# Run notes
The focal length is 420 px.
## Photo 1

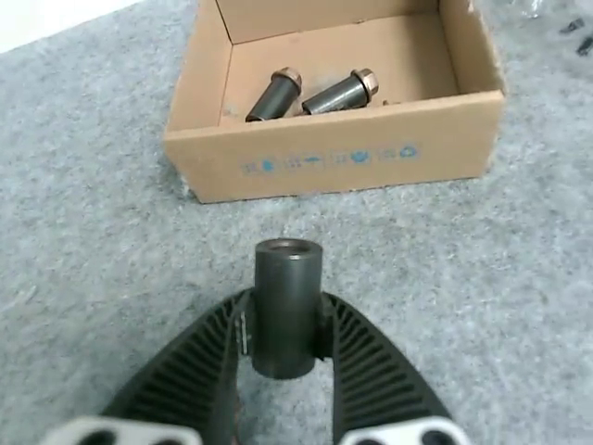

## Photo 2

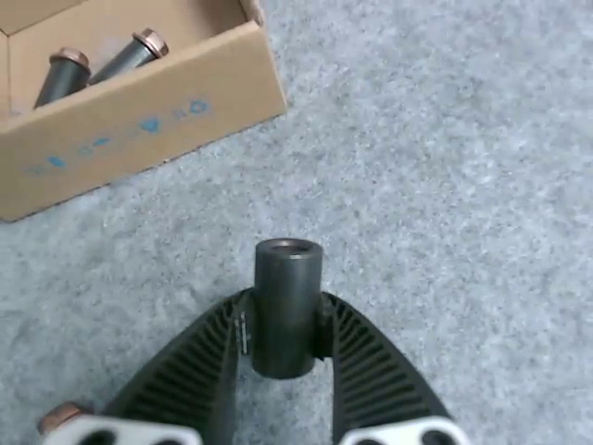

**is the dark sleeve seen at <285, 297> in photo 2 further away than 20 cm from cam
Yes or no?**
No

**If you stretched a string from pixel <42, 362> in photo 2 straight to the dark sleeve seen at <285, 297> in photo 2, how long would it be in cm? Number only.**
12.4

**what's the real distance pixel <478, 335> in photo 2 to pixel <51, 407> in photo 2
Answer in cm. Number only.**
16.6

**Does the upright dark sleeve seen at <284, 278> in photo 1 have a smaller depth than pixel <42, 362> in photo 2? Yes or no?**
Yes

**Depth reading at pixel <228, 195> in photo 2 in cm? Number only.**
19.0

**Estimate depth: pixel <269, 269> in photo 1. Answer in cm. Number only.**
10.7

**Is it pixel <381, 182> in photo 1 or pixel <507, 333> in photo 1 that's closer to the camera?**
pixel <507, 333> in photo 1

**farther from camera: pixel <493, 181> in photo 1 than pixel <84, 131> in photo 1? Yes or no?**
No

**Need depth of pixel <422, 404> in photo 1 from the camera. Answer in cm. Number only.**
7.8

